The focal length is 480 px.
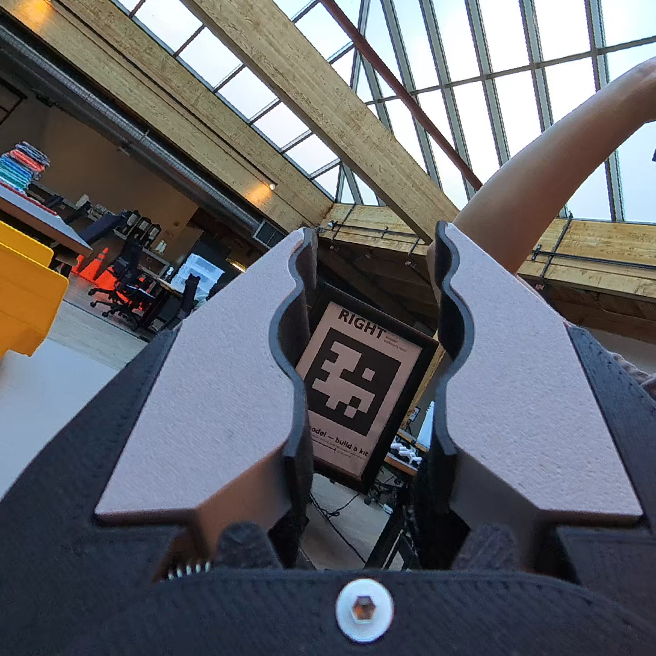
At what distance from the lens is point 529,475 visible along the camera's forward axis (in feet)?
0.220

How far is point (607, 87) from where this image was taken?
1.460 feet

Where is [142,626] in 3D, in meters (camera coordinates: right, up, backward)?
(-0.018, -0.029, -0.056)

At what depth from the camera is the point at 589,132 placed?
0.447 meters

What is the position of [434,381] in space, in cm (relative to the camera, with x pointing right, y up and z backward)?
(88.9, -39.1, -382.1)

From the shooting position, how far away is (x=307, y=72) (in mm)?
4497

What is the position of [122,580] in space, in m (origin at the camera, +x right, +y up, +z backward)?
(-0.023, -0.028, -0.063)

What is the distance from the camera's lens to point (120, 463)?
7.6 cm

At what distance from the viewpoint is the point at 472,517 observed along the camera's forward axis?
7.4cm

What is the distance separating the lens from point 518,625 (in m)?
0.051

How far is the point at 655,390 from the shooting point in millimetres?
422

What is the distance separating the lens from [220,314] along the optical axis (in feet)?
0.333
